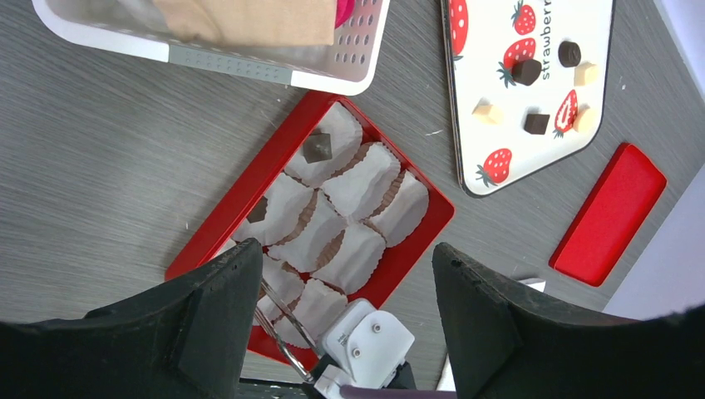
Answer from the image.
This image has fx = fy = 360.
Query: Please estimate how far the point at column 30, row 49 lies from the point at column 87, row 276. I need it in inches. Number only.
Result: 7.5
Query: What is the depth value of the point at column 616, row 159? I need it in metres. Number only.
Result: 0.604
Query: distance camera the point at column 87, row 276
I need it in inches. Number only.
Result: 12.7
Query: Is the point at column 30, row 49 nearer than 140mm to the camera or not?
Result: no
